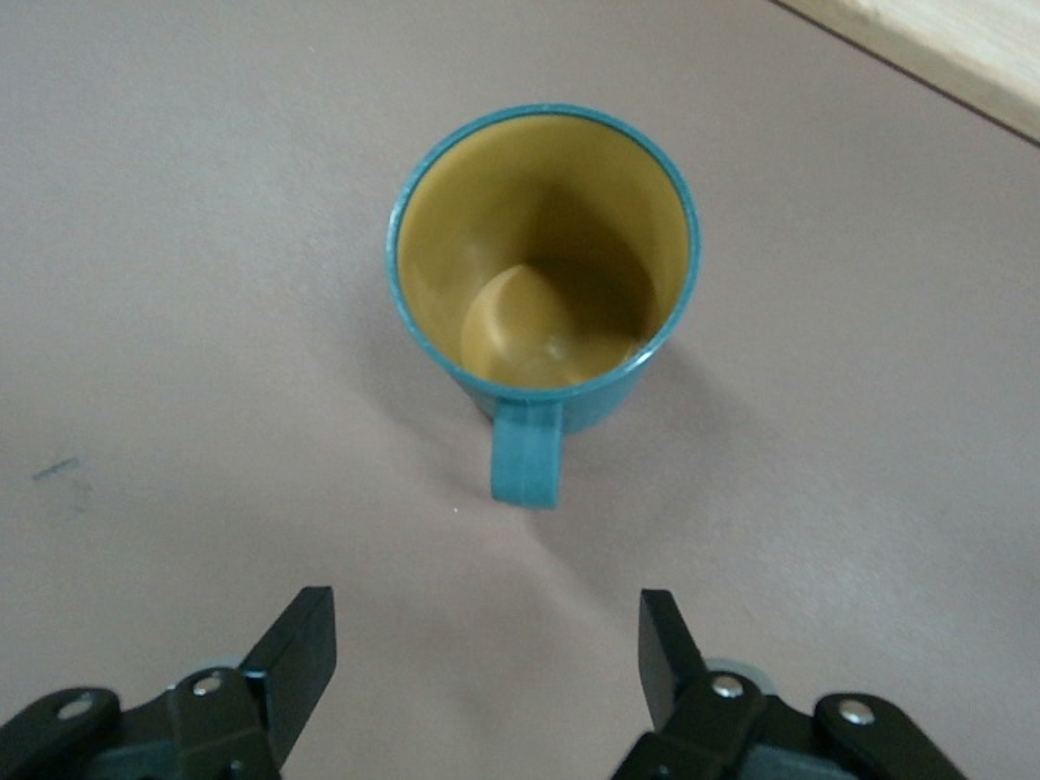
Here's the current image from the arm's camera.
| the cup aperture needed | 0.08 meters |
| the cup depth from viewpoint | 0.25 meters |
